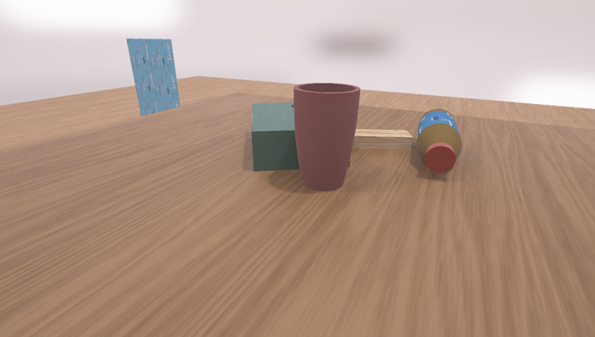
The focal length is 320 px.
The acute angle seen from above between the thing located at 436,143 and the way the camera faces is 21 degrees.
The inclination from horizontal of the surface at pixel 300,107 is 88 degrees.
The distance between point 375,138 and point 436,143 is 10.3 cm.
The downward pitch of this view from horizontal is 23 degrees.
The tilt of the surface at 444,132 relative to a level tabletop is 22 degrees.
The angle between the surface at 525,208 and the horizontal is 0 degrees.
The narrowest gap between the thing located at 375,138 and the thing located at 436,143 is 0.6 cm.
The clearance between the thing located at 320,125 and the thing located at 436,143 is 8.2 cm.
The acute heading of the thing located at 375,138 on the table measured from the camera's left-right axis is 4 degrees.
